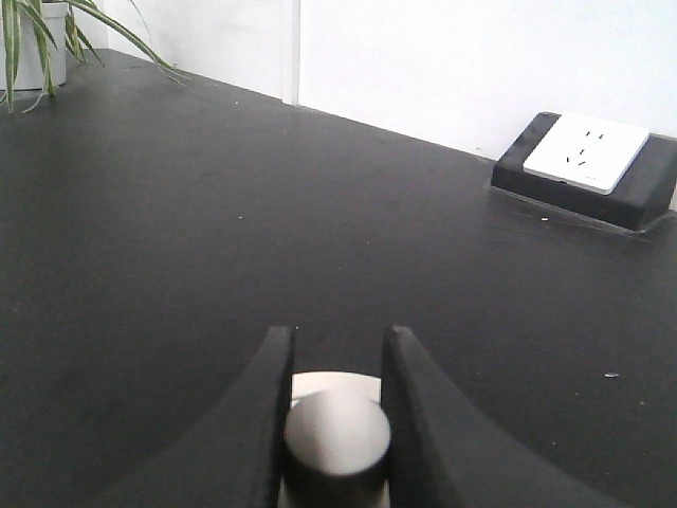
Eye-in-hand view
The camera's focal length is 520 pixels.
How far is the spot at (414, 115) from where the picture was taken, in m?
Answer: 0.721 m
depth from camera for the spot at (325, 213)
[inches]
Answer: 18.6 in
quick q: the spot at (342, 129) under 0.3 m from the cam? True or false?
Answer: False
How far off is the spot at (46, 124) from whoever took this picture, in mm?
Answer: 683 mm
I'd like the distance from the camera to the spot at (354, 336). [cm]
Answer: 30.8 cm
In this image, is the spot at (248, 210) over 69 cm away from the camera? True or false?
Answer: False
